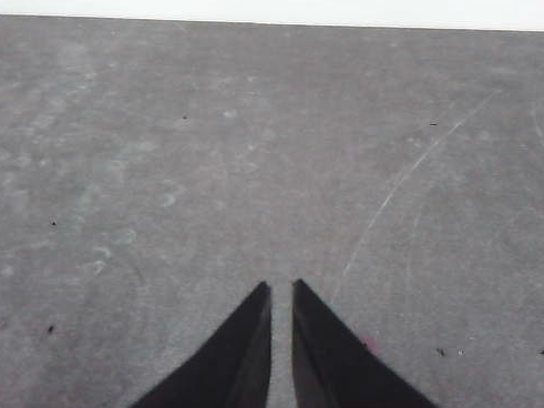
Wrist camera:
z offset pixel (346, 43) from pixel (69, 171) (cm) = 25.1
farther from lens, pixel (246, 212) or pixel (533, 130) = pixel (533, 130)
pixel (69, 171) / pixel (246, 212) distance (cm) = 14.1
